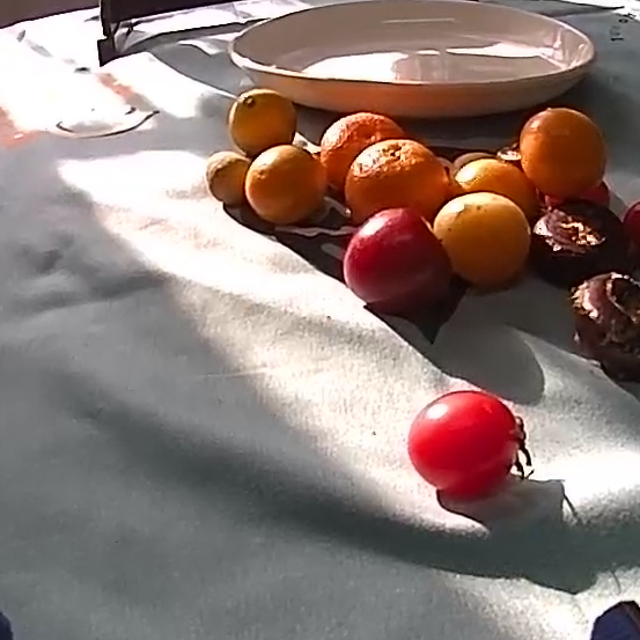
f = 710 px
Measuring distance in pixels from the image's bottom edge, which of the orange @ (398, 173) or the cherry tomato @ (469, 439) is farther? the orange
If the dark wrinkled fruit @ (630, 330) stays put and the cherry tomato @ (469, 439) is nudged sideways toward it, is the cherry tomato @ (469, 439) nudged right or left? right
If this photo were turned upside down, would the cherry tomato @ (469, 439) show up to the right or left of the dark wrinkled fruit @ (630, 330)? right
